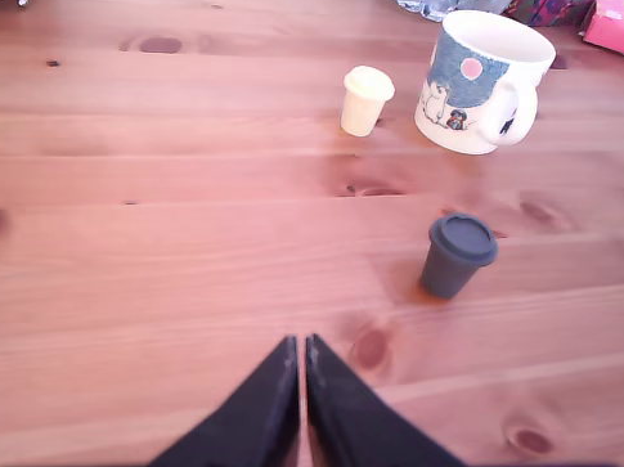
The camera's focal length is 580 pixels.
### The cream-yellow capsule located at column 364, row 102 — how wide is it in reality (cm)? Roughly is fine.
About 3 cm.

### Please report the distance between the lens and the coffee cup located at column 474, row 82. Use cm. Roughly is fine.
The depth is 41 cm.

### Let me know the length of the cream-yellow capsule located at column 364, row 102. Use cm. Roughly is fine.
Probably 5 cm.

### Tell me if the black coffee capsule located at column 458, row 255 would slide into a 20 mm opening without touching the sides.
nope

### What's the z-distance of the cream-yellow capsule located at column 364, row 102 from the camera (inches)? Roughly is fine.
About 16 in.

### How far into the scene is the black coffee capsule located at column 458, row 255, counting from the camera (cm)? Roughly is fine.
That's 29 cm.

